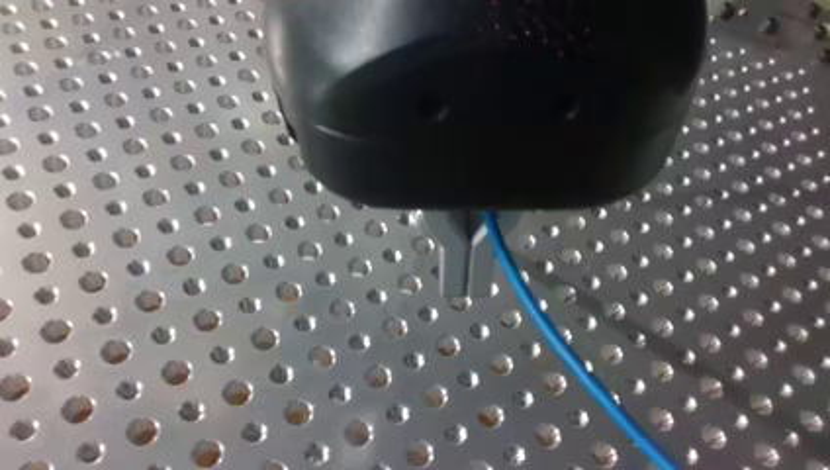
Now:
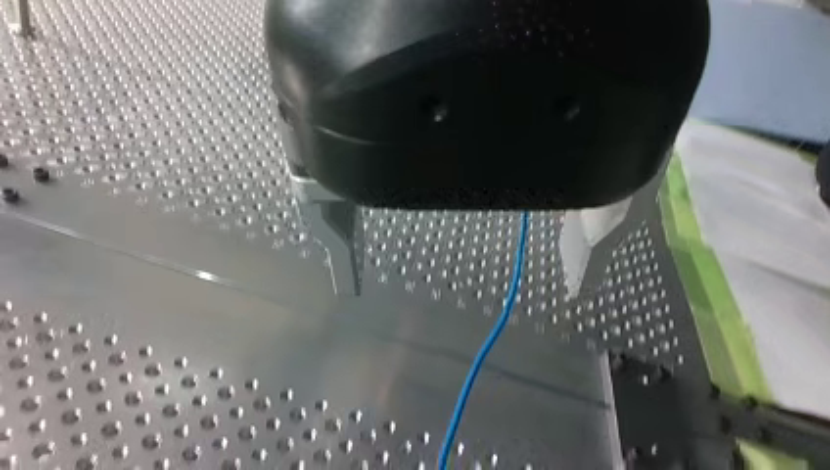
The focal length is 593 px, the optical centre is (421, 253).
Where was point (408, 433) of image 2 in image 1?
out of view
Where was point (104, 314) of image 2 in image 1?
out of view
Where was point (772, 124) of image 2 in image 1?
out of view
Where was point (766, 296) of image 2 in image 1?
out of view
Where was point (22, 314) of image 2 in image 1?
out of view
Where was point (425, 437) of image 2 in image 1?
out of view
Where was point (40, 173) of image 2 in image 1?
out of view
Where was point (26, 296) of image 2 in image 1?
out of view
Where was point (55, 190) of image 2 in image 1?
out of view
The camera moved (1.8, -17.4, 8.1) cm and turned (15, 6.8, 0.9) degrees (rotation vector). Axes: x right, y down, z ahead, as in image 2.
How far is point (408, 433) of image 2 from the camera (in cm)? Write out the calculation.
In image 1: out of view, so can't triangulate
Depth by eye ~ 33.2 cm
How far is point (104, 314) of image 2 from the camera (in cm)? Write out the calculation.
In image 1: out of view, so can't triangulate
Depth by eye ~ 33.9 cm
